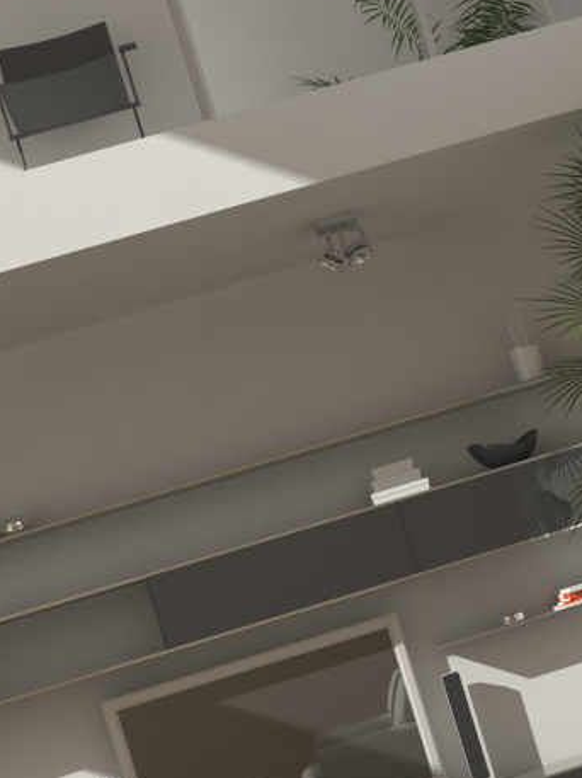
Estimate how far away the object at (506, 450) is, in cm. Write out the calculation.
Edge pixels: (468, 454), (537, 435)
True size ≈ 28.5 cm
Size in the image = √((537 - 468)² + (454 - 435)²) = 72 px
Focal length ≈ 1510 px
Depth = focal length × true size / size in the image = 1510 × 28.5 / 72 = 597.7 cm
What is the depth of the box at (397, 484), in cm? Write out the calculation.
Edge pixels: (372, 490), (422, 472)
True size ≈ 21.1 cm
Size in the image = √((422 - 372)² + (490 - 472)²) = 53 px
Depth = focal length × true size / size in the image = 1510 × 21.1 / 53 = 601.2 cm
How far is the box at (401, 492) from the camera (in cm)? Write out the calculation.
Edge pixels: (371, 499), (429, 481)
True size ≈ 24.3 cm
Size in the image = √((429 - 371)² + (499 - 481)²) = 61 px
Depth = focal length × true size / size in the image = 1510 × 24.3 / 61 = 601.5 cm
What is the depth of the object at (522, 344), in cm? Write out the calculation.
Edge pixels: (512, 313), (533, 381)
True size ≈ 28.8 cm
Size in the image = √((533 - 512)² + (381 - 313)²) = 71 px
Depth = focal length × true size / size in the image = 1510 × 28.8 / 71 = 612.5 cm
